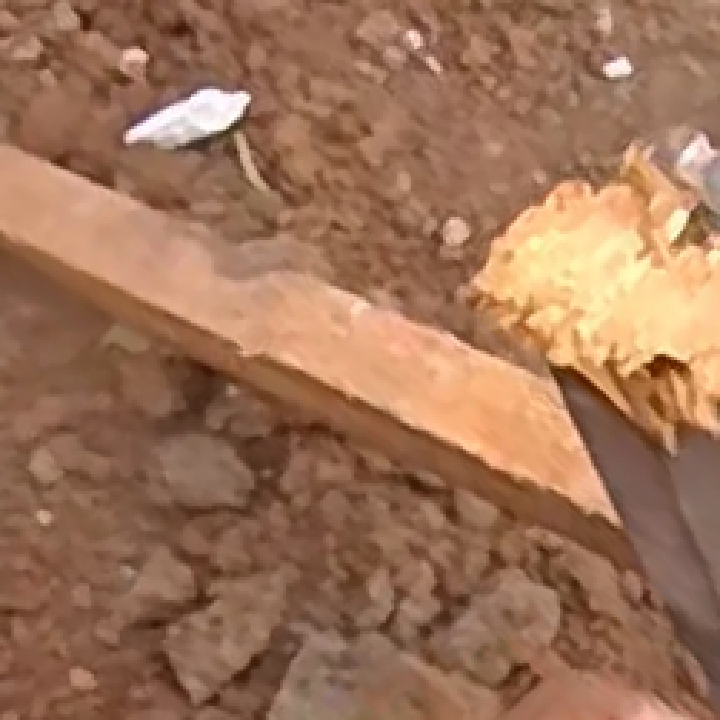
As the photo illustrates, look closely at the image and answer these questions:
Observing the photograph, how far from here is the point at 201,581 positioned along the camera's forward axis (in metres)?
0.71

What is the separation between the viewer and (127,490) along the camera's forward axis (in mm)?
730

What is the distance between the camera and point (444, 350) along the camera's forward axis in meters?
0.55

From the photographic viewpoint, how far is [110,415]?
0.73 m

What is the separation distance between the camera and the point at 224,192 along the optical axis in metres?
0.79

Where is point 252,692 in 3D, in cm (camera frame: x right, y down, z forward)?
(-4.1, 12.7, 69.4)

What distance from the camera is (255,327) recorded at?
60.8cm

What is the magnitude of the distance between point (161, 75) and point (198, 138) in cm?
4.5

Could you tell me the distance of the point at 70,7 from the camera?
820 millimetres

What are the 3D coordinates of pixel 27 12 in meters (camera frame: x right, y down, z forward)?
(-0.144, -0.151, 0.820)

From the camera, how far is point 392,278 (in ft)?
2.52

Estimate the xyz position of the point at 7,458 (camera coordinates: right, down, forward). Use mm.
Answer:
(-140, 40, 741)

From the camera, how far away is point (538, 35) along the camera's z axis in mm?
799
